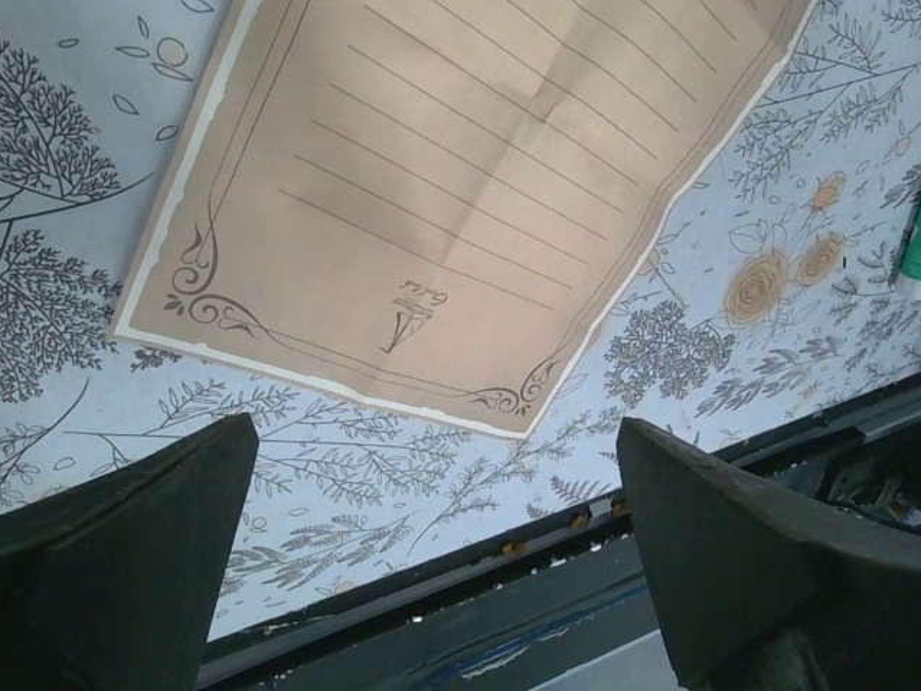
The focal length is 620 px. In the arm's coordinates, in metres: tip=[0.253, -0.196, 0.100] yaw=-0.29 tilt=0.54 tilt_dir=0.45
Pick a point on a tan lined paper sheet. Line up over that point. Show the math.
Tan lined paper sheet: pixel (441, 153)
Going straight down, the gripper lands at: (335, 288)
Error right in the picture ≈ 0.041 m
Error up in the picture ≈ 0.045 m
Picture right, in the arm's axes = (cos(yaw), sin(yaw)) = (cos(-0.29), sin(-0.29)) = (0.958, -0.286)
Picture up, in the arm's axes = (-sin(yaw), cos(yaw)) = (0.286, 0.958)
Move = error right × picture right + error up × picture up = 0.041 × (0.958, -0.286) + 0.045 × (0.286, 0.958) = (0.052, 0.031) m
New position = tip + move = (0.253, -0.196) + (0.052, 0.031) = (0.305, -0.165) m
Distance to move = √(0.052² + 0.031²) = 0.061 m
Lined up to begin with (within 0.02 m)? 0.061 ≥ 0.02, so no
